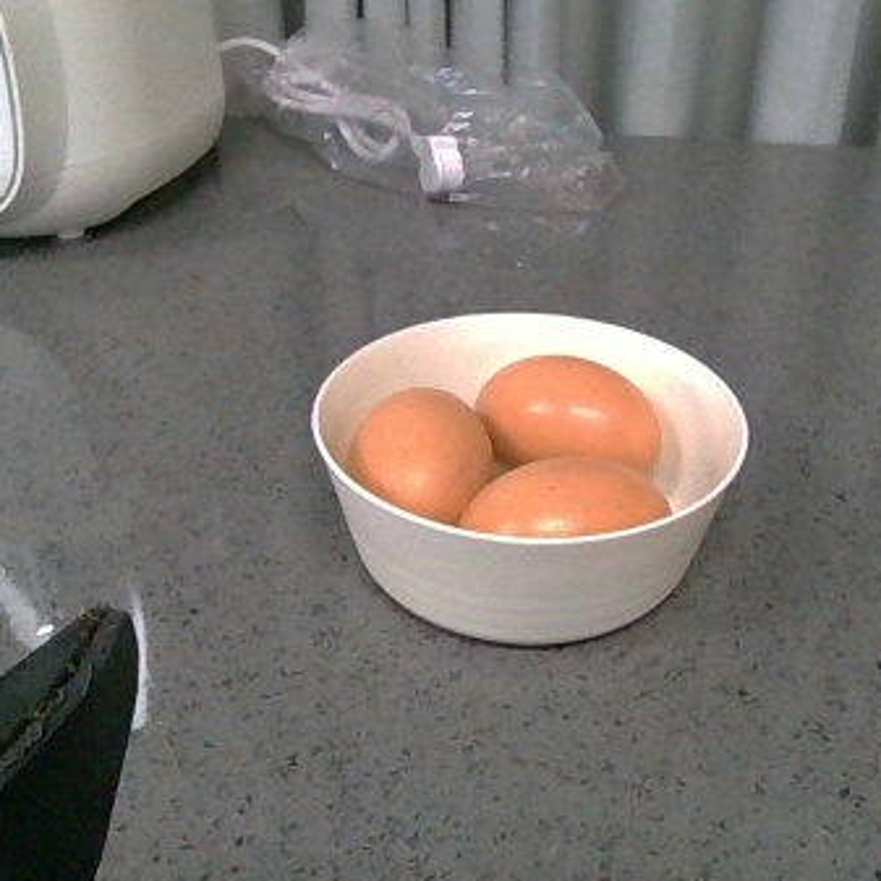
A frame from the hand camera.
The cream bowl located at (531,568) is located 0.14 metres from the end effector's fingertips.
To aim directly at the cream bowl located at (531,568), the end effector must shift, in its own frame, down.
